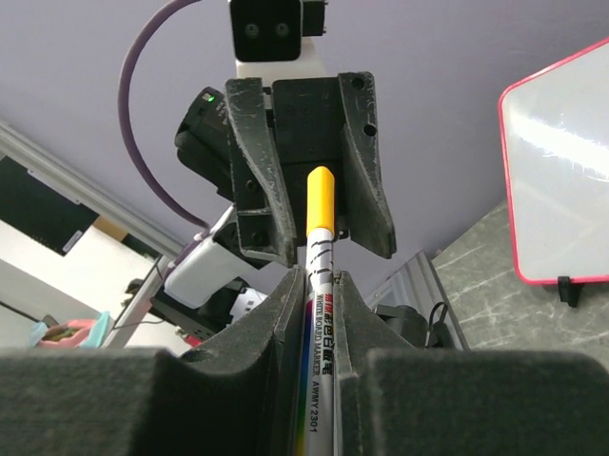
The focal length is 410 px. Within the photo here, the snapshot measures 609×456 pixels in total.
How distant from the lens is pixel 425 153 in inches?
27.79

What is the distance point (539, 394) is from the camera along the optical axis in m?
0.031

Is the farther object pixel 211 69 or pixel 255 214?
pixel 211 69

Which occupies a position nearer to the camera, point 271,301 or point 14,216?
point 271,301

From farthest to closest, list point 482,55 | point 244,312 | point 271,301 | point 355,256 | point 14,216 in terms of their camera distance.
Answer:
point 14,216 → point 355,256 → point 482,55 → point 244,312 → point 271,301

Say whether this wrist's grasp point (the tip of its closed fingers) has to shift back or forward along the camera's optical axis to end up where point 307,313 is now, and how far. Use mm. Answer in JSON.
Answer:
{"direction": "back", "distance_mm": 25}

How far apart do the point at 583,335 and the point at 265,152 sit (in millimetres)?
441

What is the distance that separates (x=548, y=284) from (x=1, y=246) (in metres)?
3.561

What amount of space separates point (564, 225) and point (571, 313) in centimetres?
10.6

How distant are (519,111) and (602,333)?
300mm

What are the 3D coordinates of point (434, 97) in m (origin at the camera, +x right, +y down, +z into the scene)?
(0.213, -0.214, 0.659)

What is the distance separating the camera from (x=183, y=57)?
64.3 centimetres

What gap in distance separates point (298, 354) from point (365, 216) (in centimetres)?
10.3

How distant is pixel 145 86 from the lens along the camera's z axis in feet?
2.192

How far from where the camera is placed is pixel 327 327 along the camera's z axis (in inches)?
4.58

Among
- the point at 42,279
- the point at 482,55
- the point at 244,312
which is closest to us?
the point at 244,312

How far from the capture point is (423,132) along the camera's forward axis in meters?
0.688

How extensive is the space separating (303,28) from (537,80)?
16.37 inches

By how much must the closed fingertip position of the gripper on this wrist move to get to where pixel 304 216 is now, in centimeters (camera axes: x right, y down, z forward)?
(-0.6, -2.5, 9.5)

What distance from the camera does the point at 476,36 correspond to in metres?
0.612

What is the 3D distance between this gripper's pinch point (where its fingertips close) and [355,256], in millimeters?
678

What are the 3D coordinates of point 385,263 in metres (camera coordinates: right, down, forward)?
(0.166, 0.072, 0.826)

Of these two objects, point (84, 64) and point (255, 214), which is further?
point (84, 64)

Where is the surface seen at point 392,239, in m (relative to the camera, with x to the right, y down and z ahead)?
(0.038, 0.005, 0.175)

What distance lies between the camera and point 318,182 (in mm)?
175

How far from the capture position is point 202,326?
0.554m

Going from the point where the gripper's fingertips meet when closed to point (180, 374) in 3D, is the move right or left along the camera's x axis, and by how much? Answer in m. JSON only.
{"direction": "left", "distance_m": 0.018}
